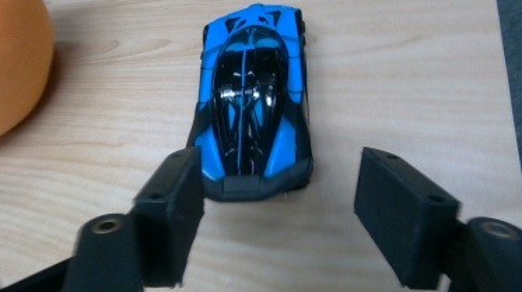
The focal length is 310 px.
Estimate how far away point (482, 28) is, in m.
0.183
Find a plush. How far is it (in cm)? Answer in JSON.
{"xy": [4, 46], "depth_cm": 20.0}
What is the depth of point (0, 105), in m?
0.208
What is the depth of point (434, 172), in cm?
15.3
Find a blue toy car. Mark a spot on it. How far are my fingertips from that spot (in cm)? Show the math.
Where the fingertips would meet: at (274, 173), depth ≈ 11.2 cm
Blue toy car: at (249, 130), depth ≈ 14.8 cm
Forward = object depth − fingertip depth = 14.8 − 11.2 = 3.6 cm
Right of the fingertips ≈ -0.9 cm
Down from the fingertips ≈ -1.9 cm
Straight-line distance = √(forward² + right² + down²) = √(3.6² + (-0.9)² + (-1.9)²) = 4.2 cm
